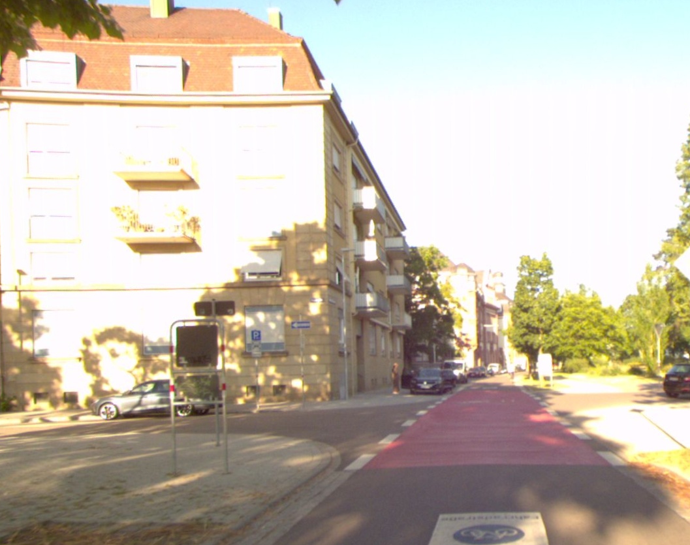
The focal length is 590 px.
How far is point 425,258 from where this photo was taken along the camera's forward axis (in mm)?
56907

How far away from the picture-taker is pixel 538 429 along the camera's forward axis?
13.2 meters

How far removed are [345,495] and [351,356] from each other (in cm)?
2439

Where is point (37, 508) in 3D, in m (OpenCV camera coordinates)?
(-3.59, 2.87, 7.81)

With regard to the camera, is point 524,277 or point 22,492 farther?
point 524,277

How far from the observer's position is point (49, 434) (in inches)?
756

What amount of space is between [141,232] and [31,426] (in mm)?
9656

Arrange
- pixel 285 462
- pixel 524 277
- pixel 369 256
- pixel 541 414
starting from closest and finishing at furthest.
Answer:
1. pixel 285 462
2. pixel 541 414
3. pixel 369 256
4. pixel 524 277

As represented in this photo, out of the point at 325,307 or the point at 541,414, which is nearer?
the point at 541,414

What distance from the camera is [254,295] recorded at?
2889 cm

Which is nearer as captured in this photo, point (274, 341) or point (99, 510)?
point (99, 510)

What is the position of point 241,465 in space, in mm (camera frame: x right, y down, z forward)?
(-1666, 3268, 10295)

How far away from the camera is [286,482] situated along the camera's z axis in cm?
867

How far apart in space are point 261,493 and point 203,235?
2264 centimetres

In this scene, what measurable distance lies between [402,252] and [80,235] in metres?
22.9

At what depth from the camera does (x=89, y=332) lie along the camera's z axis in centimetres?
2955

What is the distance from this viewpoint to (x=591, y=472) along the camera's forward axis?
7.53 m

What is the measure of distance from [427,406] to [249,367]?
30.7 feet

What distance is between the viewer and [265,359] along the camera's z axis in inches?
1116

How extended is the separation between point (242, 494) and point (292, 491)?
636 mm

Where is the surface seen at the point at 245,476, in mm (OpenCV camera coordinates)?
(-1441, 3109, 9244)

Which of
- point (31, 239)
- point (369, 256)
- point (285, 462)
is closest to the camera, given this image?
point (285, 462)

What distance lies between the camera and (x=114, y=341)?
29.4 metres
